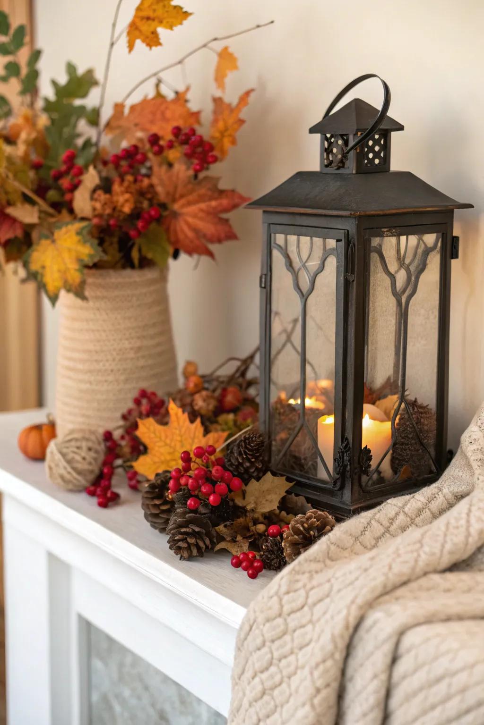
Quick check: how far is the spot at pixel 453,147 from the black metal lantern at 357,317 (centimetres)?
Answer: 22.5
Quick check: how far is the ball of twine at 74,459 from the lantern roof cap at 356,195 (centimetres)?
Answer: 41.7
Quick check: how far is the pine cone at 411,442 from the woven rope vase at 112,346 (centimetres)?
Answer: 41.2
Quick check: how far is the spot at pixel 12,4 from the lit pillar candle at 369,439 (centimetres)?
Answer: 107.4
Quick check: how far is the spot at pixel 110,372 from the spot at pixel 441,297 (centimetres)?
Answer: 43.0
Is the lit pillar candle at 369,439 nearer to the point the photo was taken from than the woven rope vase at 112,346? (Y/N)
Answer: Y
